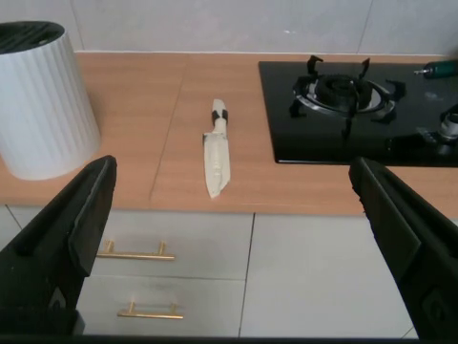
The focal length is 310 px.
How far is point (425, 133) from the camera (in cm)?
59.8
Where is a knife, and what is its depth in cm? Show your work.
Location: (218, 160)
Endpoints: (203, 149), (228, 147)
Size in pixels = sqrt((228 - 203)**2 + (149 - 147)**2) = 25 px
Real size ~ 4.3 cm
Distance from the camera = focal length * real size / size in pixels = 310 * 4.3 / 25 = 53.3 cm
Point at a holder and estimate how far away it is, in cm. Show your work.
Location: (29, 100)
Endpoints: (0, 23), (55, 177)
Size in pixels = sqrt((55 - 0)**2 + (177 - 23)**2) = 164 px
Real size ~ 23.4 cm
Distance from the camera = focal length * real size / size in pixels = 310 * 23.4 / 164 = 44.2 cm
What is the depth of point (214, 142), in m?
0.550
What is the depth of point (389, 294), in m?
0.687
